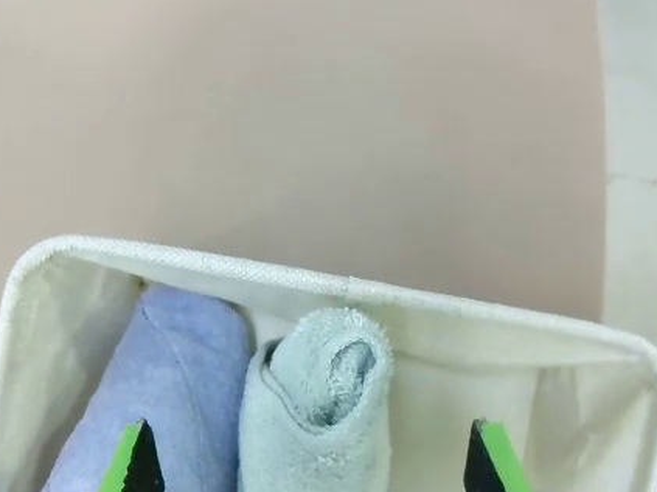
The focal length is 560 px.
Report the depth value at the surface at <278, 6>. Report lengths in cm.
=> 37.4 cm
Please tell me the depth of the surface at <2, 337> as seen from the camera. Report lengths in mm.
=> 201 mm
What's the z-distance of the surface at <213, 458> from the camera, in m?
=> 0.266 m
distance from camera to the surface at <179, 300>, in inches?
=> 11.7 in
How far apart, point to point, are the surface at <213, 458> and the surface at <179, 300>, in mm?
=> 87 mm
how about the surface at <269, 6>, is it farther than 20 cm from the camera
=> yes
